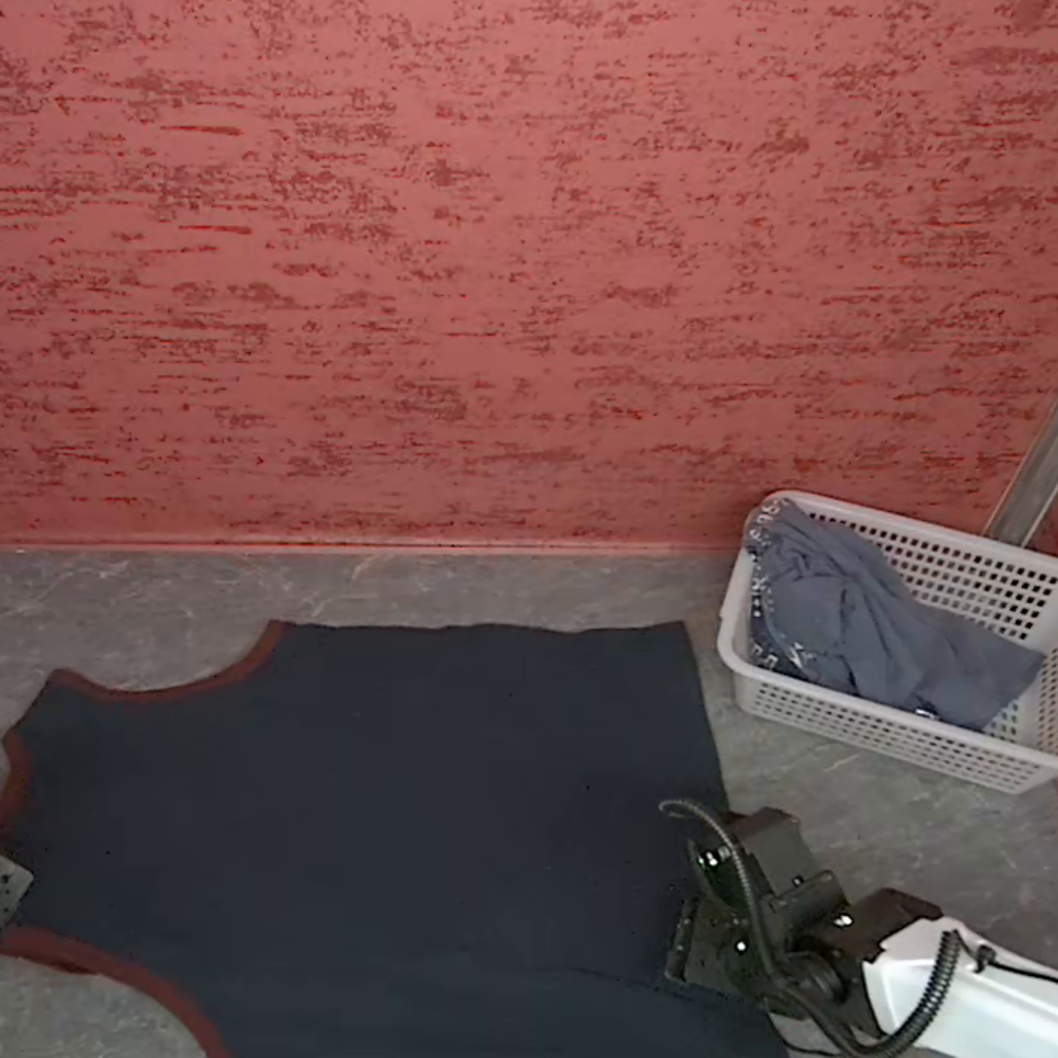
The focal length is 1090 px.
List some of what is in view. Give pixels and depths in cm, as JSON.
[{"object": "grey blue tank top", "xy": [824, 605], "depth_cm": 103.7}, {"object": "white plastic laundry basket", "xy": [927, 644], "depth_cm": 109.3}]
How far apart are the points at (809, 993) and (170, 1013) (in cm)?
50.4
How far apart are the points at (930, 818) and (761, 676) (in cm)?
21.0
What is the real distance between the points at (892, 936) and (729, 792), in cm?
41.0
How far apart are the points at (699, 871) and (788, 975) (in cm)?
10.9
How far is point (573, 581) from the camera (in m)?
1.231
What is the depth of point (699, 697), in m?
1.114
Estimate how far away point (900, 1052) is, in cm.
56.0
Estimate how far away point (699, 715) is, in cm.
109.8
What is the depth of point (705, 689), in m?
1.118
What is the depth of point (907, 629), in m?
1.087
